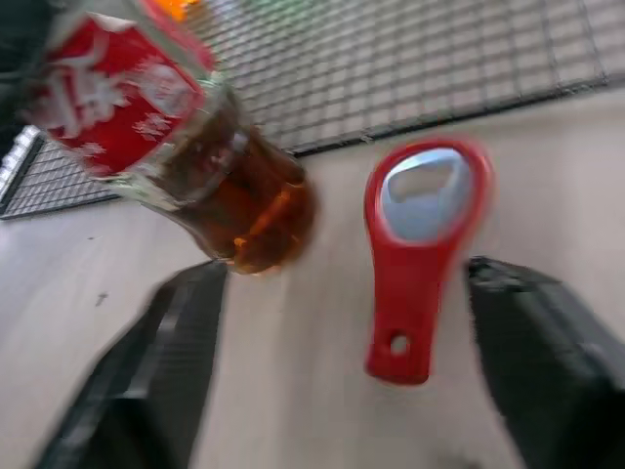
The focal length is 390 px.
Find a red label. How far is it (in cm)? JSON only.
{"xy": [113, 97], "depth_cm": 10.2}
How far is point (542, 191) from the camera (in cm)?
13.3
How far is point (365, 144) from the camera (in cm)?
18.1
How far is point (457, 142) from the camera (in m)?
0.148
